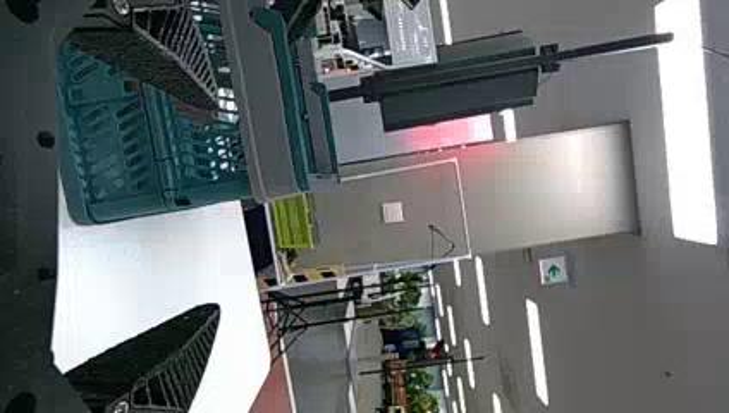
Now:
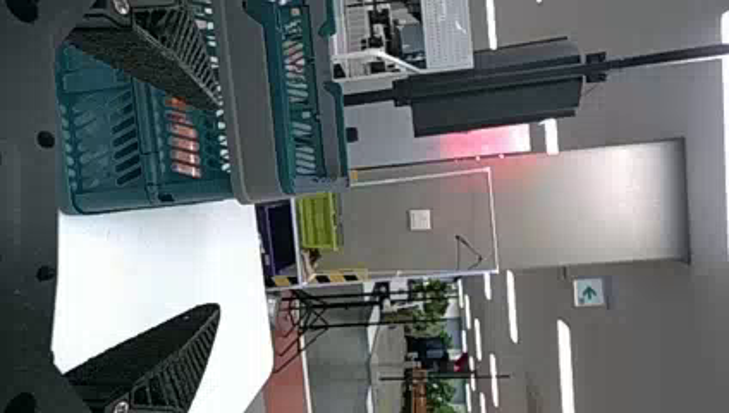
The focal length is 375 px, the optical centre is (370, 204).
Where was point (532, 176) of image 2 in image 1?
[494, 163]
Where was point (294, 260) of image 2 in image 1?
[272, 262]
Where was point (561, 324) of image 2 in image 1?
[529, 303]
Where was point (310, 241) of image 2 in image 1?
[286, 242]
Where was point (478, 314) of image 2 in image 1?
[450, 300]
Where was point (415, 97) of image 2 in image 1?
[382, 93]
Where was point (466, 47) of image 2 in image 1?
[429, 42]
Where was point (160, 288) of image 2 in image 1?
[167, 292]
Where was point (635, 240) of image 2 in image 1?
[592, 217]
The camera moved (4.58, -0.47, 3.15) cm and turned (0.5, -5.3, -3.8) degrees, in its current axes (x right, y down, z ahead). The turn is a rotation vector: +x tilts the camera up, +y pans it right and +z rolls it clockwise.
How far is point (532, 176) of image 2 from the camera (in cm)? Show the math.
Same point in image 1: (494, 163)
Lens distortion: small
Without the rotation = (494, 163) rotated by (-0.5, 5.3, 3.8) degrees = (536, 175)
Disparity in x = 536 − 532 = 4 px, too small to triangulate
Depth ≈ 223.5 cm
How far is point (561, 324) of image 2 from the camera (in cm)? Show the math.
Same point in image 1: (529, 303)
Lens distortion: small
Without the rotation = (529, 303) rotated by (-0.5, 5.3, 3.8) degrees = (565, 323)
Disparity in x = 565 − 561 = 4 px, too small to triangulate
Depth ≈ 411.0 cm
